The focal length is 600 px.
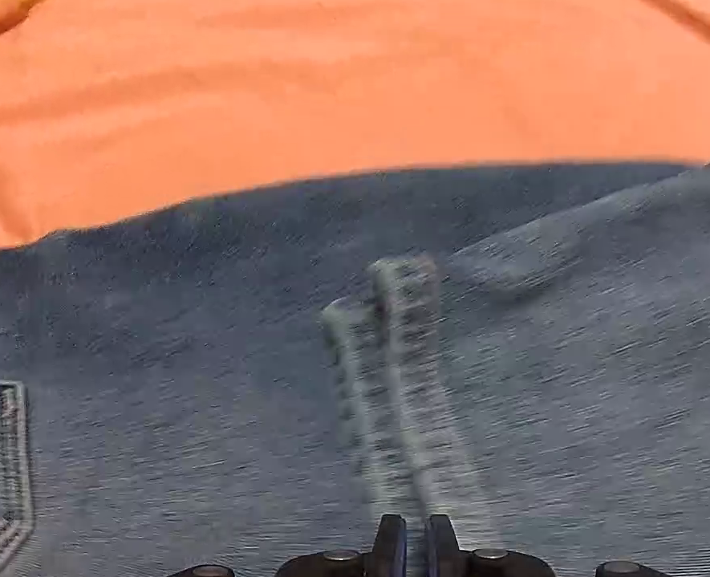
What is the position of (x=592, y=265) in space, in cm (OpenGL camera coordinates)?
(8.2, 1.0, -20.0)

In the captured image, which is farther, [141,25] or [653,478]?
[141,25]

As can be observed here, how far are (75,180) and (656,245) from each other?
1.037 ft

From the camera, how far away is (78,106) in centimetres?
40.3

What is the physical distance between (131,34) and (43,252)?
290 mm

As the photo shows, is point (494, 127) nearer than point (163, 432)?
No

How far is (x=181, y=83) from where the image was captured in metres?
0.392

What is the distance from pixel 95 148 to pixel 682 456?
362 mm

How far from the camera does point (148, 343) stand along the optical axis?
23.2 centimetres

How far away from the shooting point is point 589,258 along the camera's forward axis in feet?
0.660

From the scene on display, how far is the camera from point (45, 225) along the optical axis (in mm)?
319

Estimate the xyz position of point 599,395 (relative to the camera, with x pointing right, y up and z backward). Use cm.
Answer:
(7.9, -3.3, -18.2)

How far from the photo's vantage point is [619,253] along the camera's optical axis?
0.200 m

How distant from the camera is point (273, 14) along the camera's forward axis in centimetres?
44.2

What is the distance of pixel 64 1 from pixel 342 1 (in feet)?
1.246

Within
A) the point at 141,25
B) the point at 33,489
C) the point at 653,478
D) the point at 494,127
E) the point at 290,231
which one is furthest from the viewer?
the point at 141,25

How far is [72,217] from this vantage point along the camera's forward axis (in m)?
0.318
